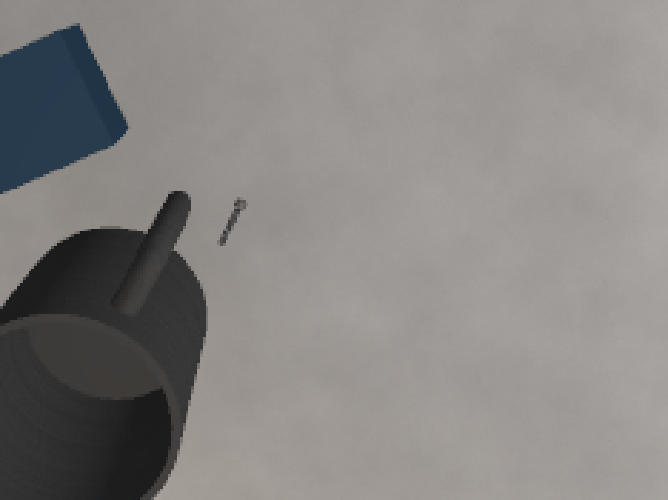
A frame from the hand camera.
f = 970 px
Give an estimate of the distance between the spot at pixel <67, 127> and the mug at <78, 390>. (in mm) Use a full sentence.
A straight line from the spot at pixel <67, 127> to the mug at <78, 390> would be 125 millimeters long.
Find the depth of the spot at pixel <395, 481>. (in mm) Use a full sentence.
Seen from the camera, the spot at pixel <395, 481> lies at a depth of 444 millimeters.
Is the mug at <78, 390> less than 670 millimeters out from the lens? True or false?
True
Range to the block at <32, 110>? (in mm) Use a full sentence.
From where the picture was taken, the block at <32, 110> is about 352 millimeters away.
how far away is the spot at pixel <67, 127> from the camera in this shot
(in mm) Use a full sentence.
In camera coordinates, the spot at pixel <67, 127> has a depth of 355 millimeters.
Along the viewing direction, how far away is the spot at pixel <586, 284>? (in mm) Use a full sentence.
The camera sees the spot at pixel <586, 284> at a depth of 419 millimeters.
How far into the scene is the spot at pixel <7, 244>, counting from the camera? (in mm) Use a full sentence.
Seen from the camera, the spot at pixel <7, 244> lies at a depth of 403 millimeters.
